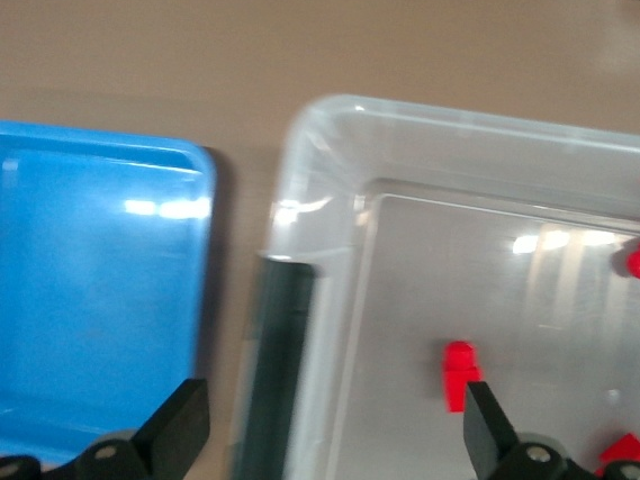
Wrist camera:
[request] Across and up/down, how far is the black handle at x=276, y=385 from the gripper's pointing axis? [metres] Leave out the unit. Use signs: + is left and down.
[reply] [0.041, 0.030]
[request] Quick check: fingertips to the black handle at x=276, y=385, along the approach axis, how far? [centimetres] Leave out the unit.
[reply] 9.0
